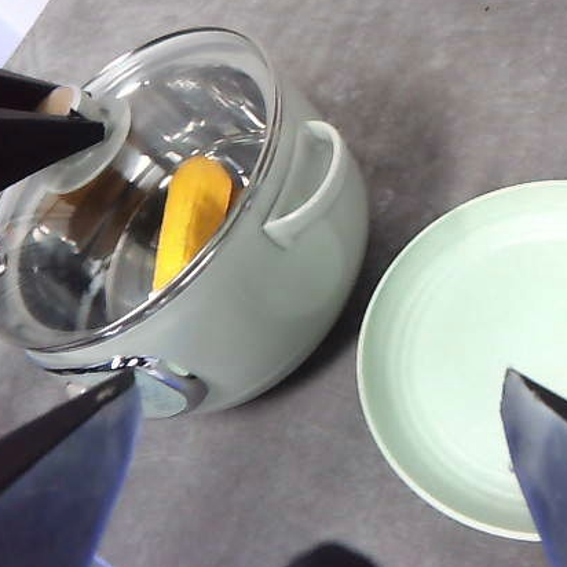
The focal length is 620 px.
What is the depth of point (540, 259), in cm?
37.2
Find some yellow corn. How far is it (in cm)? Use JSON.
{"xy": [191, 218], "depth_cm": 42.9}
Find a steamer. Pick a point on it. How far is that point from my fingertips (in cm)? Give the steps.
Where the fingertips would meet: at (321, 384), depth ≈ 13.4 cm
Steamer: at (282, 282), depth ≈ 35.5 cm
Forward = object depth - fingertip depth = 35.5 - 13.4 = 22.1 cm
Right of the fingertips ≈ -2.2 cm
Down from the fingertips ≈ -1.6 cm
Total distance = √(forward² + right² + down²) = √(22.1² + (-2.2)² + (-1.6)²) = 22.3 cm
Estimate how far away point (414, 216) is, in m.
0.441
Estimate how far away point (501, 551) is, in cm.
31.3
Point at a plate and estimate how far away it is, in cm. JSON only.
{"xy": [558, 348], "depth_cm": 34.3}
